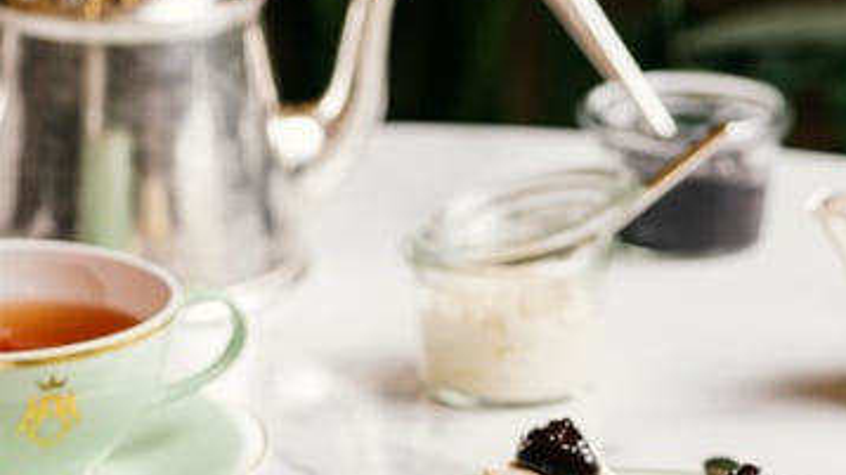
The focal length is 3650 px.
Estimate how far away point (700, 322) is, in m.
1.314
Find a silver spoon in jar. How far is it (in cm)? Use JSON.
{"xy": [599, 216], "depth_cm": 122.7}
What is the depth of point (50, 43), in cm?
129.0
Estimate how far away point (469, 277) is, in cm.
121.2
